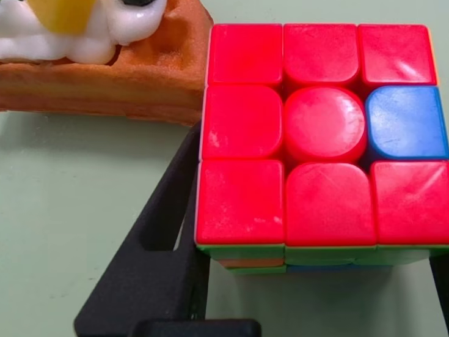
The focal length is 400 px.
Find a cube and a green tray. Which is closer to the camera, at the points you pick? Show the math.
Cube: pixel (326, 140), depth ≈ 9.2 cm
Green tray: pixel (44, 225), depth ≈ 14.3 cm
Depths: 9.2 < 14.3
Answer: cube
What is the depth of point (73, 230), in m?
0.142
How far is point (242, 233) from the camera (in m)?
0.084
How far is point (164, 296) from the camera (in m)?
0.075
